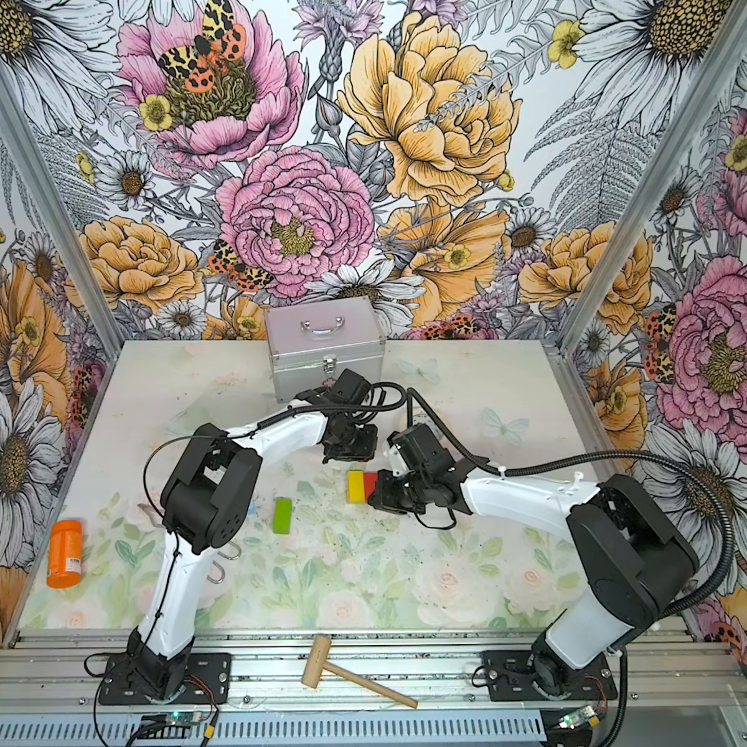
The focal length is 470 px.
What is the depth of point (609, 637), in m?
0.555
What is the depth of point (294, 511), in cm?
94.3
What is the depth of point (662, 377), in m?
0.945
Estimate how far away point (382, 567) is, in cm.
87.1
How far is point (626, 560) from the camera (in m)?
0.465
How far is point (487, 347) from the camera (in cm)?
126.0
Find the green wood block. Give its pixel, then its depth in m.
(284, 510), 0.939 m
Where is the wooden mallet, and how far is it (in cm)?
(317, 665), 75.1 cm
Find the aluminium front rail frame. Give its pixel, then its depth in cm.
(382, 683), 76.3 cm
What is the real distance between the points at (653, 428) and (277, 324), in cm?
81.3
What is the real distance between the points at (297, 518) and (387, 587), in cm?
21.0
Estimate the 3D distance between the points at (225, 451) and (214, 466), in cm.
2.9
